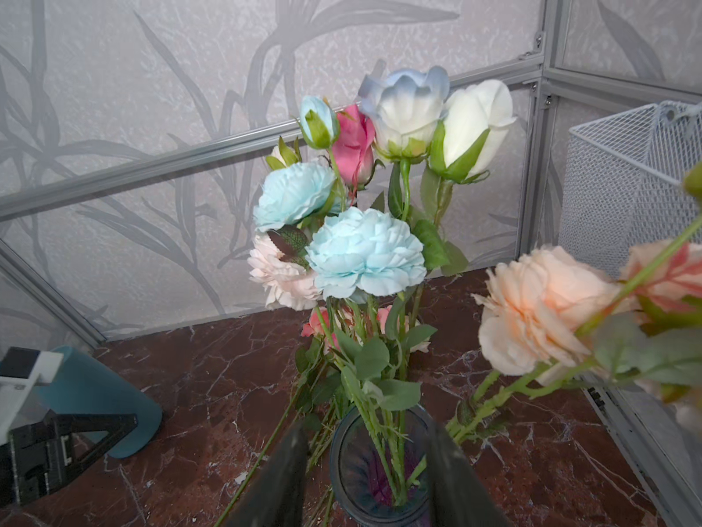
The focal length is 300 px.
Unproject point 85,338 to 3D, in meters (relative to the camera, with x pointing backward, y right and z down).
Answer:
(-0.863, -0.747, 0.198)

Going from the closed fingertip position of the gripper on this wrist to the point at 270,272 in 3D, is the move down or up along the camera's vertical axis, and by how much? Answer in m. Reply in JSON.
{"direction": "up", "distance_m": 0.045}

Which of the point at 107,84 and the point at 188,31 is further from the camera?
the point at 107,84

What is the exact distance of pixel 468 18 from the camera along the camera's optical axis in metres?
0.480

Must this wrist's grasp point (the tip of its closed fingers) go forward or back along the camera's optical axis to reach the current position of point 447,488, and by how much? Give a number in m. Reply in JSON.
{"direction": "back", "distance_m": 0.028}

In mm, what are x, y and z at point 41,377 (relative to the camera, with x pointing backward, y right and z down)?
(-343, -345, 120)

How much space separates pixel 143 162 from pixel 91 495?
567 mm

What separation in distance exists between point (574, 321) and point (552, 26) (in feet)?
1.804

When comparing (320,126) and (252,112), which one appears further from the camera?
(252,112)

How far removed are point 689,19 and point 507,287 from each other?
38.3 cm

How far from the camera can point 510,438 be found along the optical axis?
428 millimetres

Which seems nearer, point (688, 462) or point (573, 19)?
point (688, 462)

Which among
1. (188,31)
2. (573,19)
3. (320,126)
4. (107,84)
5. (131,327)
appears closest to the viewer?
(320,126)

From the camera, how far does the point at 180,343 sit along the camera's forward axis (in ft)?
2.555

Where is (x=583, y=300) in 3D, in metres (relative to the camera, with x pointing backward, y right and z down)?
(-0.124, 0.101, 0.015)

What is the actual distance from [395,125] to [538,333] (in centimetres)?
15.4

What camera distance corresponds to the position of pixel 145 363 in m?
0.755

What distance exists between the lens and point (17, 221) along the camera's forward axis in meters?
0.697

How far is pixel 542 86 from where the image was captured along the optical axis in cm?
49.8

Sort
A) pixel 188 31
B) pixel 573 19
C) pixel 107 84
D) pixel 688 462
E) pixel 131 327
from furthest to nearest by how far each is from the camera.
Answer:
pixel 131 327, pixel 107 84, pixel 188 31, pixel 573 19, pixel 688 462

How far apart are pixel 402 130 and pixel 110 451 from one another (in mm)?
715

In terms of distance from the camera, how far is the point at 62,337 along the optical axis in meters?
0.828

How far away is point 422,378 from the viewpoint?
0.535 m

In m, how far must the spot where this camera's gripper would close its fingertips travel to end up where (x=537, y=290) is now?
0.104

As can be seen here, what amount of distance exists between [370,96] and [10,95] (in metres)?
0.733

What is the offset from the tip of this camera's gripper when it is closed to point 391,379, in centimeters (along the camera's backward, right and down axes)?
(-12.5, 2.8, 3.0)

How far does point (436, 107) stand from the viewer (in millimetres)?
204
